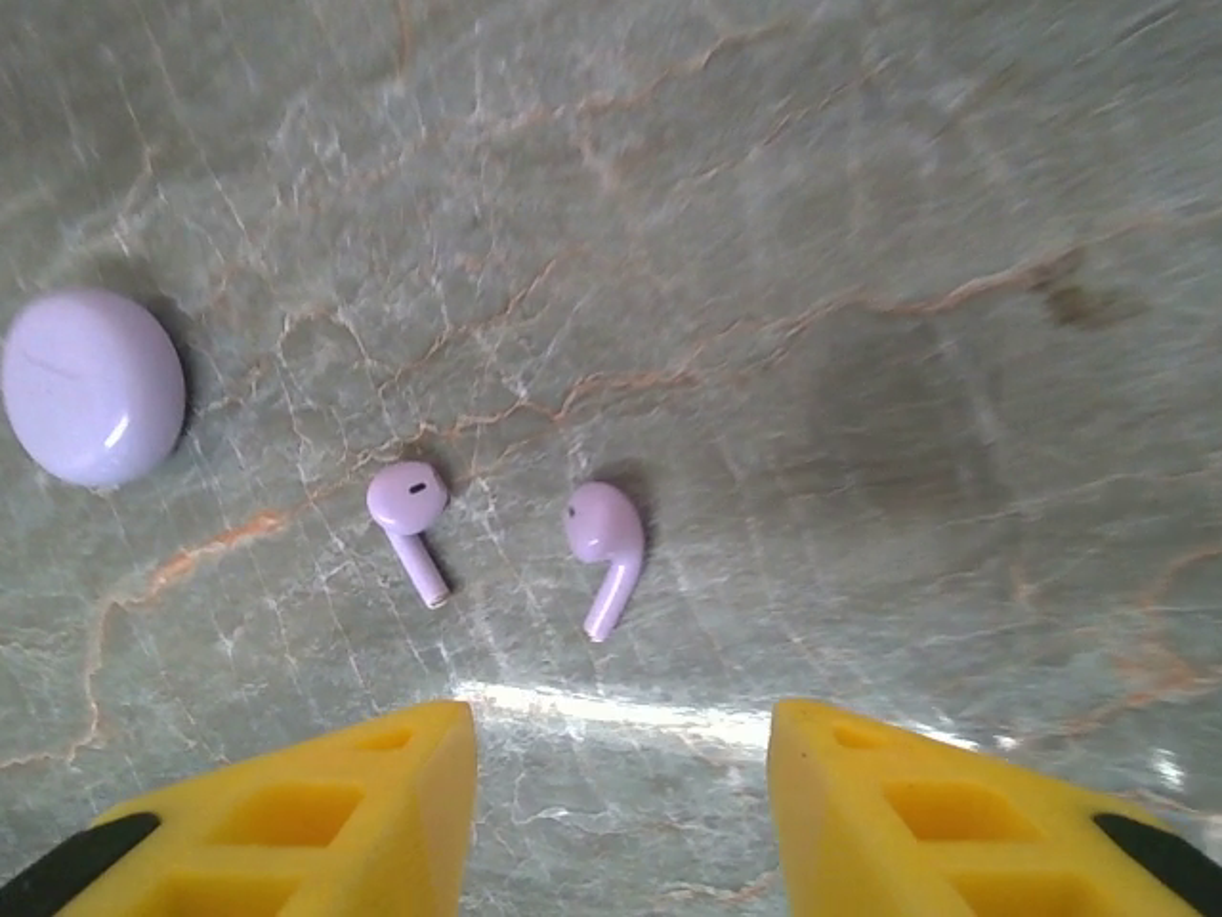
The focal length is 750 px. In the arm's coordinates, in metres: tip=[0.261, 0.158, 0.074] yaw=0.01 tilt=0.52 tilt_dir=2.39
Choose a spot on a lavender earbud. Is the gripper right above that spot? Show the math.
Lavender earbud: at (604, 530)
Going straight down, the gripper lands at: (734, 601)
Gap right in the picture ≈ -0.024 m
Gap up in the picture ≈ 0.014 m
Picture right, in the arm's axes = (cos(yaw), sin(yaw)) = (cos(0.01), sin(0.01)) = (1.000, 0.010)
Picture up, in the arm's axes = (-sin(yaw), cos(yaw)) = (-0.010, 1.000)
Move = gap right * picture right + gap up * picture up = -0.024 * (1.000, 0.010) + 0.014 * (-0.010, 1.000) = (-0.024, 0.014) m
Target = tip + move = (0.261, 0.158) + (-0.024, 0.014) = (0.237, 0.172) m
Length of the move = sqrt((-0.024)^2 + 0.014^2) = 0.028 m
Lined up (within 0.02 m)? 0.028 >= 0.02, so no
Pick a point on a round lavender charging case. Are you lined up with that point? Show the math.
Round lavender charging case: at (90, 373)
Going straight down, the gripper lands at: (734, 601)
Gap right in the picture ≈ -0.148 m
Gap up in the picture ≈ 0.044 m
Picture right, in the arm's axes = (cos(yaw), sin(yaw)) = (cos(0.01), sin(0.01)) = (1.000, 0.010)
Picture up, in the arm's axes = (-sin(yaw), cos(yaw)) = (-0.010, 1.000)
Move = gap right * picture right + gap up * picture up = -0.148 * (1.000, 0.010) + 0.044 * (-0.010, 1.000) = (-0.148, 0.043) m
Target = tip + move = (0.261, 0.158) + (-0.148, 0.043) = (0.113, 0.201) m
Length of the move = sqrt((-0.148)^2 + 0.043^2) = 0.154 m
Lined up (within 0.02 m)? 0.154 >= 0.02, so no
